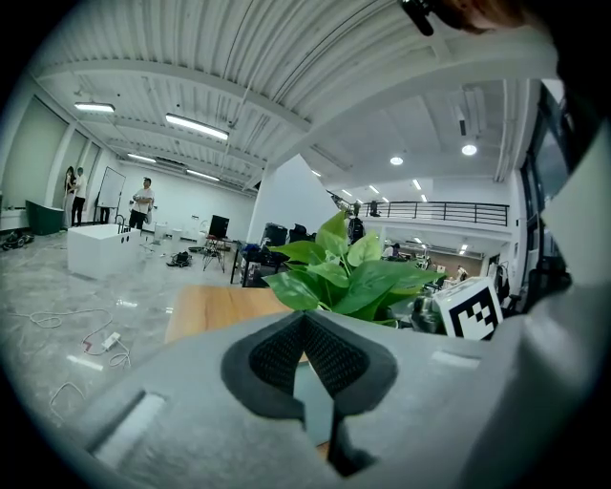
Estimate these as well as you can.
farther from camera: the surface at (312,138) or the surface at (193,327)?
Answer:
surface at (312,138)
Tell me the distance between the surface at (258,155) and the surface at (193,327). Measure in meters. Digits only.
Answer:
3.83
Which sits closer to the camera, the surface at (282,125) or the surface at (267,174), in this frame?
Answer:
surface at (282,125)
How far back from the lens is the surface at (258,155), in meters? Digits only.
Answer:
3.20
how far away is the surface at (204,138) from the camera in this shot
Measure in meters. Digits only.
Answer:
2.47
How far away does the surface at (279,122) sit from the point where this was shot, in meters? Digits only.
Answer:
1.96
